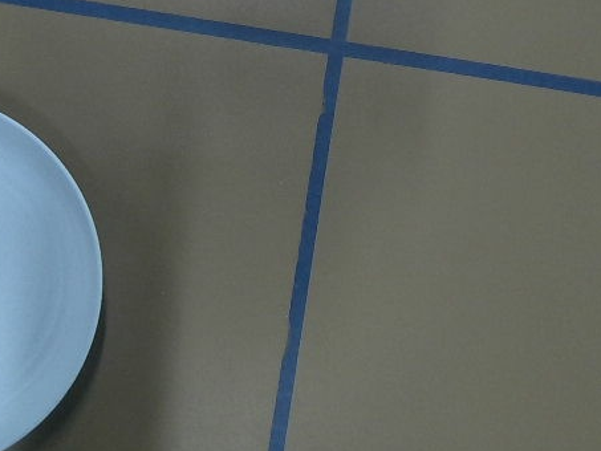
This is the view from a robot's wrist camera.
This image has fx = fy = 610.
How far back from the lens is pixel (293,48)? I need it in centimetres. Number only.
40.2
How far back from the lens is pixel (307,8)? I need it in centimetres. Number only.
40.2
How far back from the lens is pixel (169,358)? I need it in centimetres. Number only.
39.4
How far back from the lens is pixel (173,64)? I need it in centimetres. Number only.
39.4
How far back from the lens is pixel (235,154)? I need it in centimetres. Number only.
39.8
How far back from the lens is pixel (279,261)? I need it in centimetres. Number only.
40.0
